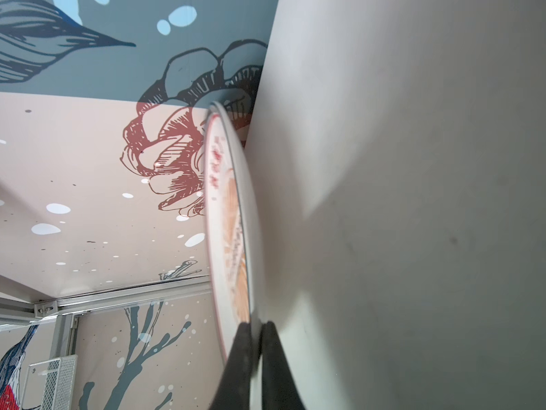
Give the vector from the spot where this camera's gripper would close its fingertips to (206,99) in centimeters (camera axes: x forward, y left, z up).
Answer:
(7.7, 4.3, 12.5)

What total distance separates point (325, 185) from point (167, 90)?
140 mm

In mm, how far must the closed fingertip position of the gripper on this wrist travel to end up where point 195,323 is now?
596

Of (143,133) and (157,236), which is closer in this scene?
(143,133)

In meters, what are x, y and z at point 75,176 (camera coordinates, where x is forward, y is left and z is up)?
(0.213, 0.196, 0.027)

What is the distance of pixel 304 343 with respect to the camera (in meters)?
0.111

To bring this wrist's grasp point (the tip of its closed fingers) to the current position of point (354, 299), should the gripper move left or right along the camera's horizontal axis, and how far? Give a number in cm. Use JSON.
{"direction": "right", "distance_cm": 3.3}

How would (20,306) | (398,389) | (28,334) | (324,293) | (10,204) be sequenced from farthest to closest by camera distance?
(28,334) → (20,306) → (10,204) → (324,293) → (398,389)

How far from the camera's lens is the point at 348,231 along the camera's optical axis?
2.95 inches

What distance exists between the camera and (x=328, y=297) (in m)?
0.089

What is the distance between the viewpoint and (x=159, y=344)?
559 millimetres

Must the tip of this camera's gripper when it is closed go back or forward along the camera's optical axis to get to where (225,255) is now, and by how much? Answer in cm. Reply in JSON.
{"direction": "forward", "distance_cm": 7.8}

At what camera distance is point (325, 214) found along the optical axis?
0.087 meters

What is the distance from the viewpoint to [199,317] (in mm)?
608

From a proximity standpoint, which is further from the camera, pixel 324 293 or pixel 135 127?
pixel 135 127

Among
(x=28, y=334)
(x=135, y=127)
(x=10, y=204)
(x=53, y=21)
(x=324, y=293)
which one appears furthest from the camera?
(x=28, y=334)

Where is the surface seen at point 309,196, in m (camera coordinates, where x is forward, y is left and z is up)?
(0.098, -0.015, 0.003)

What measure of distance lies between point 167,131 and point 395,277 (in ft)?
0.636

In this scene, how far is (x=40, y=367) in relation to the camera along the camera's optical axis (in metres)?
0.478

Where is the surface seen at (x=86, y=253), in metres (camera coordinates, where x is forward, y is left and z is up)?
(0.363, 0.313, -0.076)

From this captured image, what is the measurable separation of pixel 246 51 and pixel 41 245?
1.274 ft

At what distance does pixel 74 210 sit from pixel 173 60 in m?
0.230

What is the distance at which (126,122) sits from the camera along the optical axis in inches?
6.87

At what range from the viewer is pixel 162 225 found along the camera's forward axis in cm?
33.4

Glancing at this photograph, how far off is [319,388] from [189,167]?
0.670 feet

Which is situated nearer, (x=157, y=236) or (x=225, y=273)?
(x=225, y=273)

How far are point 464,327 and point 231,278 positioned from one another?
0.139m
